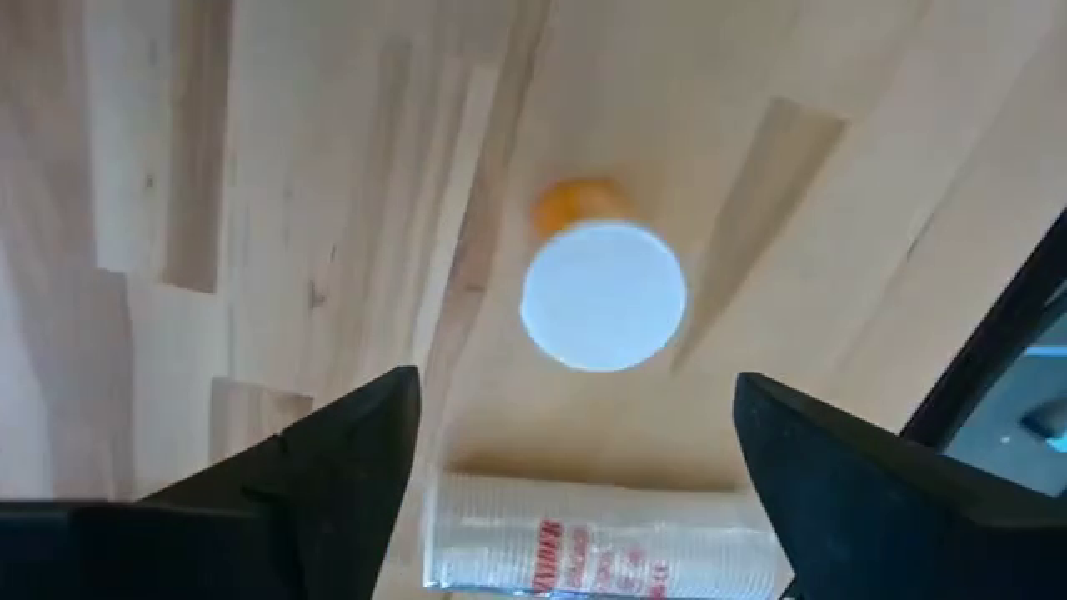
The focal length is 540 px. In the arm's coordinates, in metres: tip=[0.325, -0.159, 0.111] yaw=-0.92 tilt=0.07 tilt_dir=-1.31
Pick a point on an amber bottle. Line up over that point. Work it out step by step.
Amber bottle: pixel (602, 292)
Going straight down, the gripper lands at: (563, 313)
Gap right in the image ~ 0.011 m
Gap up in the image ~ 0.007 m
Image right, in the arm's axes = (cos(yaw), sin(yaw)) = (cos(-0.92), sin(-0.92)) = (0.606, -0.796)
Image up, in the arm's axes = (-sin(yaw), cos(yaw)) = (0.796, 0.606)
Move = gap right * image right + gap up * image up = 0.011 * (0.606, -0.796) + 0.007 * (0.796, 0.606) = (0.012, -0.005) m
Target = tip + move = (0.325, -0.159) + (0.012, -0.005) = (0.337, -0.164) m
Distance to move = sqrt(0.012**2 + (-0.005)**2) = 0.013 m
Already lined up (within 0.02 m)? 0.013 < 0.02, so yes
